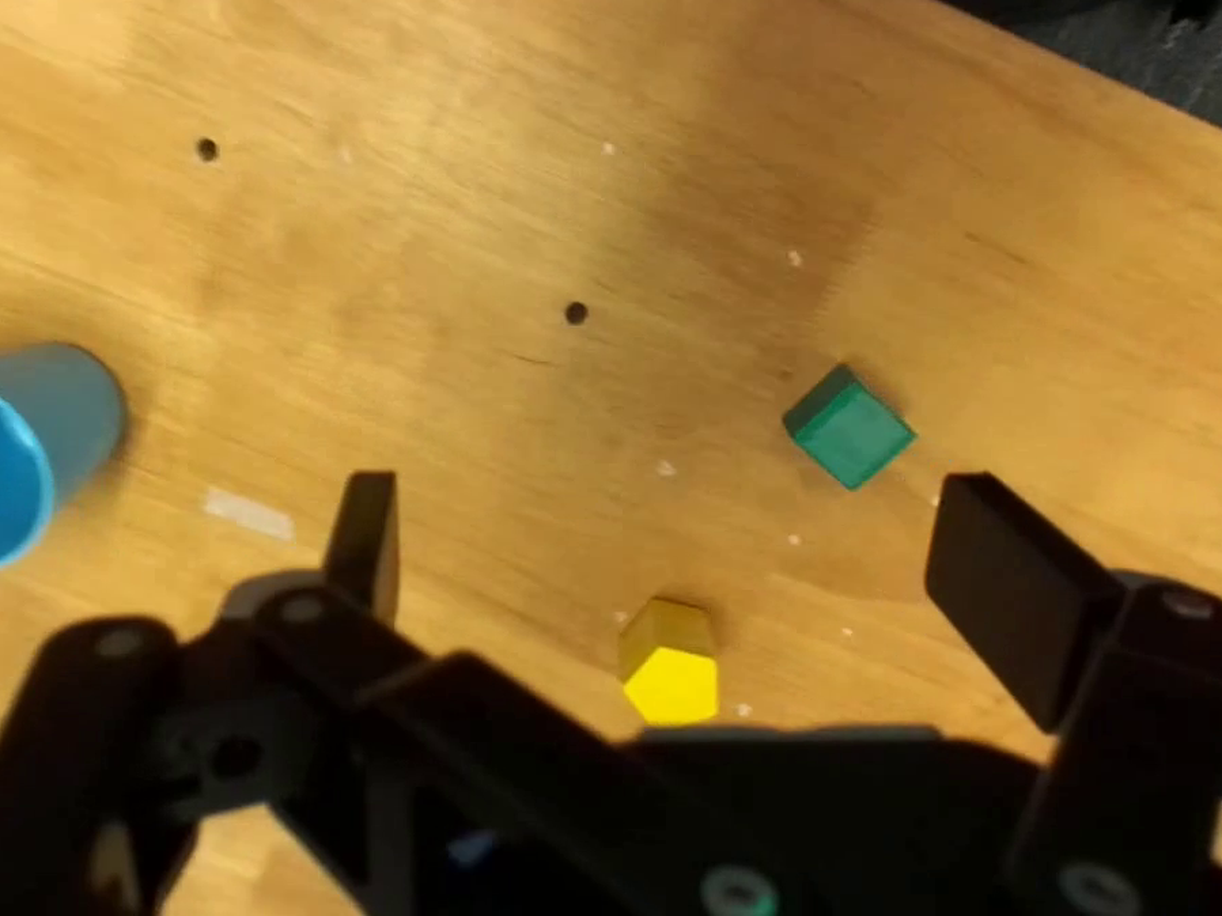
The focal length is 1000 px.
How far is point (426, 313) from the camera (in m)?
0.404
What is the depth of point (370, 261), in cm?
40.0
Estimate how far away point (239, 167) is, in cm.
39.5
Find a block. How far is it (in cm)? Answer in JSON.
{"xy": [846, 428], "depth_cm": 37.4}
